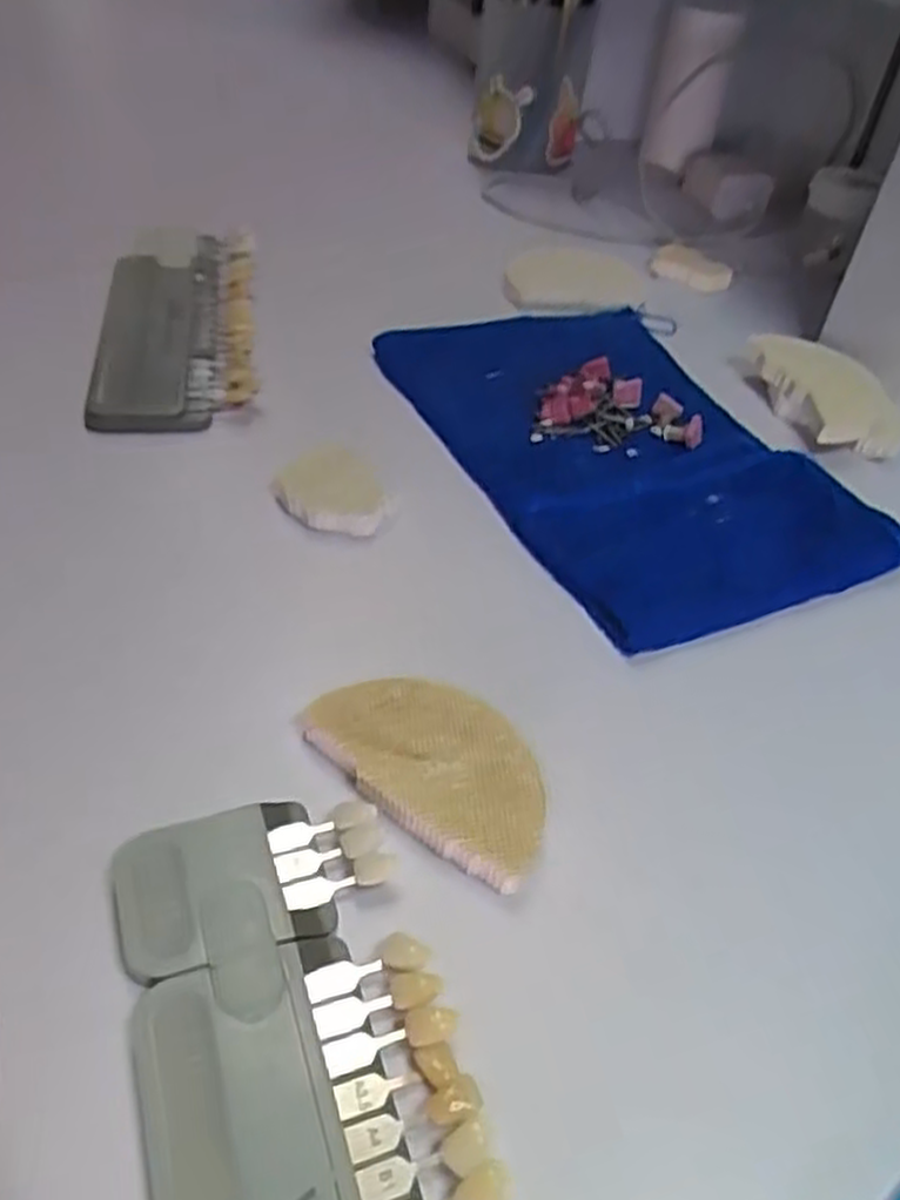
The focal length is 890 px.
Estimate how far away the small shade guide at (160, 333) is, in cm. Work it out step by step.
Opposite edges: (191, 237), (190, 432)
Physical size: about 9.3 cm
Apparent size = sqrt((191 - 190)^2 + (432 - 237)^2) = 195 px
Distance from the camera = focal length * physical size / apparent size = 890 * 9.3 / 195 = 42.4 cm
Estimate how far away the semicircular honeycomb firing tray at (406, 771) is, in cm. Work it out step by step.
Opposite edges: (310, 702), (532, 872)
Physical size: about 7.9 cm
Apparent size = sqrt((532 - 310)^2 + (872 - 702)^2) = 280 px
Distance from the camera = focal length * physical size / apparent size = 890 * 7.9 / 280 = 25.1 cm
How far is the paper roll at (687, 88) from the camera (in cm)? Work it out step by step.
Opposite edges: (712, 6), (665, 170)
Physical size: about 12.1 cm
Apparent size = sqrt((712 - 665)^2 + (170 - 6)^2) = 171 px
Distance from the camera = focal length * physical size / apparent size = 890 * 12.1 / 171 = 63.0 cm
